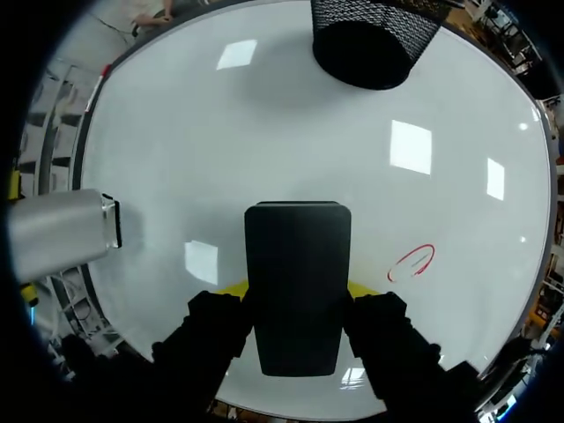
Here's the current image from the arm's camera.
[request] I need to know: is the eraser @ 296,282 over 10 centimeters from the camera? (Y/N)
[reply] N
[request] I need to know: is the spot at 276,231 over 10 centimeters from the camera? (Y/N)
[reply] N
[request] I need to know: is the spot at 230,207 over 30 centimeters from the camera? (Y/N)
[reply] N
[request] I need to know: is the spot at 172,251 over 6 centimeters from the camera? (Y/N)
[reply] Y
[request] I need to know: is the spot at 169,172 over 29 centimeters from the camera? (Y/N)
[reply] N
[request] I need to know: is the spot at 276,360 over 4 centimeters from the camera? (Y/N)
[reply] Y
